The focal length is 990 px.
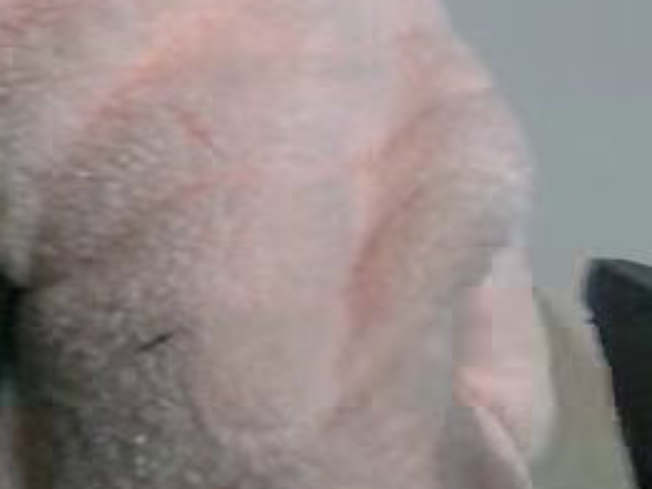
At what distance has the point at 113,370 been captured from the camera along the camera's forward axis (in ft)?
0.27

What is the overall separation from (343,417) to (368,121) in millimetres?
30

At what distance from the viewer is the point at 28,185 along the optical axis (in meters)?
0.09

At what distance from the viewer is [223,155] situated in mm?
86

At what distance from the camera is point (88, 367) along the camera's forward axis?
0.279 ft

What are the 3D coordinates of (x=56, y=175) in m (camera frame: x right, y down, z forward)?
(-0.024, -0.006, 0.085)

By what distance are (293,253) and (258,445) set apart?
1.6cm

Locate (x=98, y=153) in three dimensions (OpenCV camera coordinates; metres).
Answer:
(-0.020, -0.008, 0.085)

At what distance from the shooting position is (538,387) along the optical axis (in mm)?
126

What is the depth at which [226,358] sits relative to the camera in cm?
8.1

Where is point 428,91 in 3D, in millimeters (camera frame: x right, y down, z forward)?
(10, -16, 104)

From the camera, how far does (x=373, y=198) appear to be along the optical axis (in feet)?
0.31

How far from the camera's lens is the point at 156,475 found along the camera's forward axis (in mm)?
83

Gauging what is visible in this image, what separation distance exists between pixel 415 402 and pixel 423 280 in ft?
0.04

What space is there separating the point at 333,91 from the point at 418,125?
0.01 m

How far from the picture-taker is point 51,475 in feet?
0.29
